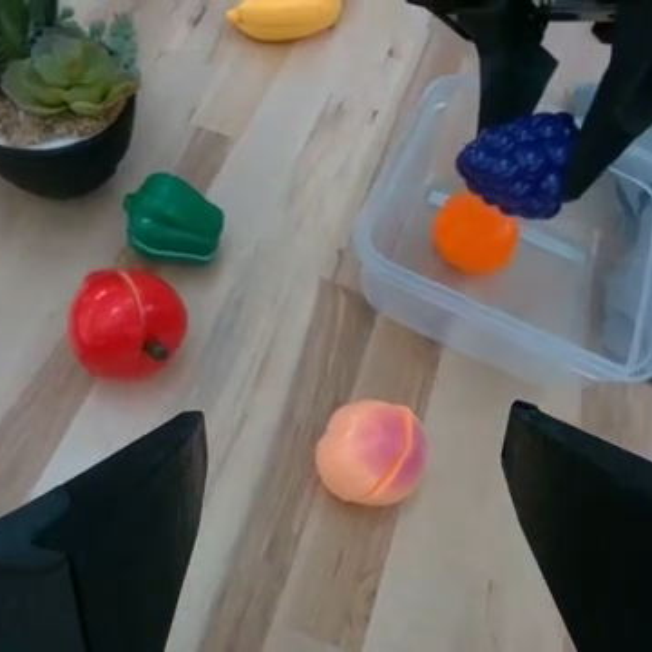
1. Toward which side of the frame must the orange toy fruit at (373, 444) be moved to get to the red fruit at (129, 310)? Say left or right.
left
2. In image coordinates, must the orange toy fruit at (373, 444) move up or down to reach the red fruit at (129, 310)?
up
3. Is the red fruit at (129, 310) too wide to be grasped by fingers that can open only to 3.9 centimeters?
yep
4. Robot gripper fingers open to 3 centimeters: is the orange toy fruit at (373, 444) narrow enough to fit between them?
nope
